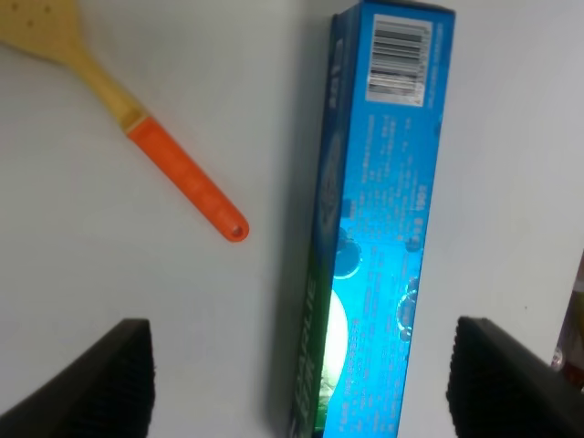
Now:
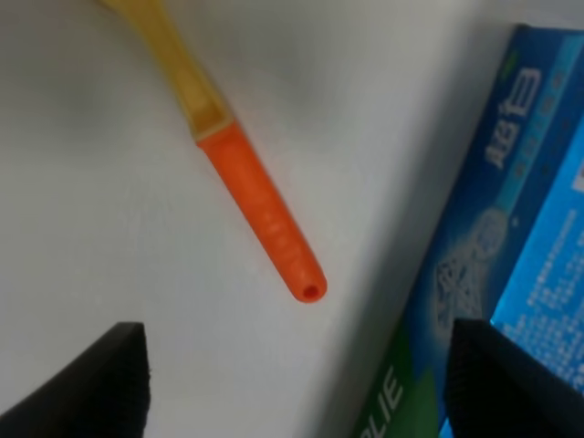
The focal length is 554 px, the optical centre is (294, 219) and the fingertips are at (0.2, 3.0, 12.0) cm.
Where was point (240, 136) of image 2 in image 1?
[156, 125]
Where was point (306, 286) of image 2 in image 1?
[233, 229]
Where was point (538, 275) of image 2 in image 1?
[363, 162]
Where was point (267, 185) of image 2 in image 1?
[184, 157]
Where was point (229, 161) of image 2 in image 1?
[153, 146]
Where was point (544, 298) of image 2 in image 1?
[372, 177]
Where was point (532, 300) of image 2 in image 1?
[364, 180]
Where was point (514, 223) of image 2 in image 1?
[343, 135]
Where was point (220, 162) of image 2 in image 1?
[146, 147]
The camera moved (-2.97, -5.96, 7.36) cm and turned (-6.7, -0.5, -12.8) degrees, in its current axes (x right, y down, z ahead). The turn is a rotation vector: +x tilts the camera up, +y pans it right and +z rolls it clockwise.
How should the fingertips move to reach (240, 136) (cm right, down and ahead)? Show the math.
In image 1: (156, 125)
Lens distortion: small
With the camera's turn undone = (156, 125) rotated by (6.7, 0.5, 12.8) degrees = (189, 29)
Disparity in y = 29 - 136 = -107 px
Pixels from centre = 29 - 219 = -190 px
Depth = (focal length * move down - pixels from centre * move ahead) / disparity = (554 * (-5.96) - (-190) * 7.36) / (-107) = (-3301.84 - (-1398.4)) / (-107) = -1903.44 / (-107) = 17.8 cm
Right of the camera = (x - centre x) * depth / focal length = (240 - 294) * 17.8 / 554 = -1.7 cm
Down from the camera = (y - centre y) * depth / focal length = (136 - 219) * 17.8 / 554 = -2.7 cm
Offset = (right, down, depth) - fingertips = (-1.7, -2.7, 17.8) - (0.2, 3.0, 12.0) = (-1.9, -5.7, 5.8) cm
Would closing now pinch that exact spot? no
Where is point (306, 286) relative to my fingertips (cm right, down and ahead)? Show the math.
In image 1: (233, 229)
Lens distortion: small
With the camera's turn undone = (233, 229) rotated by (6.7, 0.5, 12.8) degrees = (244, 151)
Disparity in y = 151 - 286 = -135 px
Pixels from centre = 151 - 219 = -68 px
Depth = (focal length * move down - pixels from centre * move ahead) / disparity = (554 * (-5.96) - (-68) * 7.36) / (-135) = (-3301.84 - (-500.48)) / (-135) = -2801.36 / (-135) = 20.8 cm
Right of the camera = (x - centre x) * depth / focal length = (306 - 294) * 20.8 / 554 = 0.5 cm
Down from the camera = (y - centre y) * depth / focal length = (286 - 219) * 20.8 / 554 = 2.5 cm
Offset = (right, down, depth) - fingertips = (0.5, 2.5, 20.8) - (0.2, 3.0, 12.0) = (0.3, -0.5, 8.8) cm
Would closing now pinch that exact spot? no
